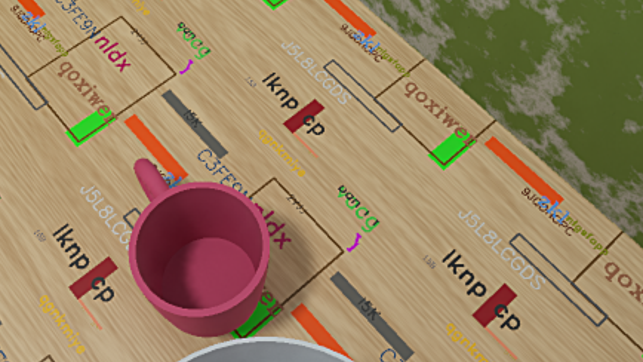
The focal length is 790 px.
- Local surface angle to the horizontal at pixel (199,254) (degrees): 0
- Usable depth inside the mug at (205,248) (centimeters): 6.0
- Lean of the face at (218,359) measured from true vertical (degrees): 2
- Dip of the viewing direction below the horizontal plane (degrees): 65
